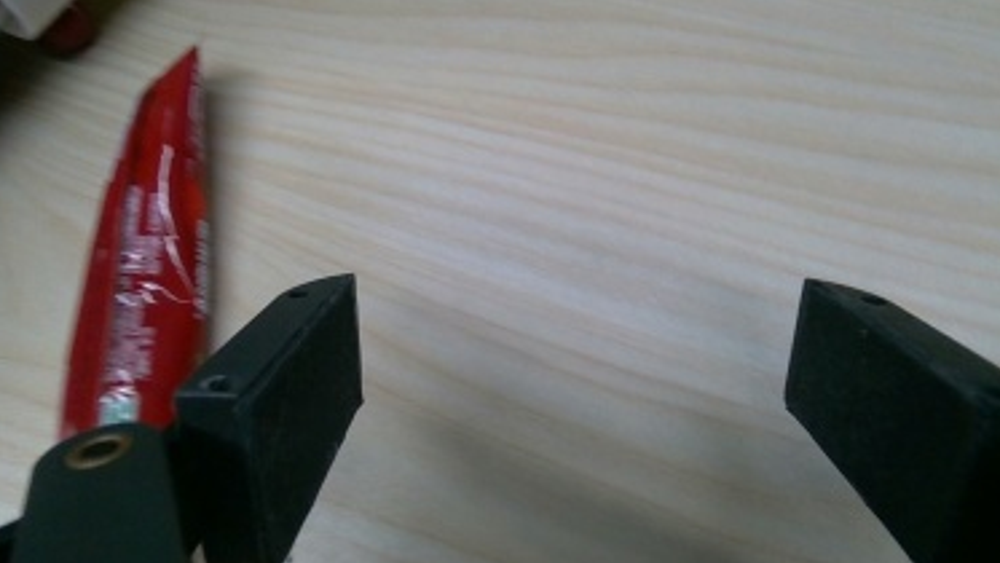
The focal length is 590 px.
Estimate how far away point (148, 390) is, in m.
0.11
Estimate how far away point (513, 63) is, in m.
0.16
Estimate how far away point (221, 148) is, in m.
0.15
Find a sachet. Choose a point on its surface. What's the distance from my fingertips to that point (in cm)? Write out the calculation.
Where the fingertips would meet: at (562, 299), depth ≈ 11.2 cm
Sachet: at (151, 277), depth ≈ 12.4 cm
Forward = object depth - fingertip depth = 12.4 - 11.2 = 1.2 cm
Right of the fingertips ≈ -8.7 cm
Down from the fingertips ≈ -0.4 cm
Total distance = sqrt(forward^2 + right^2 + down^2) = sqrt(1.2^2 + (-8.7)^2 + (-0.4)^2) = 8.8 cm
